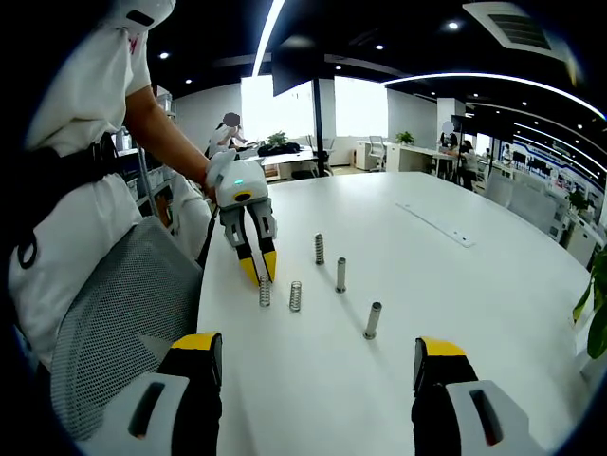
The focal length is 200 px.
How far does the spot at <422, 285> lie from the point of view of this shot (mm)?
303 millimeters.
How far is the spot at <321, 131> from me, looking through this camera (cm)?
102 centimeters.
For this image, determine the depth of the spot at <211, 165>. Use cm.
24 centimeters.
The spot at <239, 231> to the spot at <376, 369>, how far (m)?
0.27 meters.
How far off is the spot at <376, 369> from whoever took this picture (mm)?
193 millimeters.
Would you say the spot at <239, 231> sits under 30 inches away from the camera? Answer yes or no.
Yes.
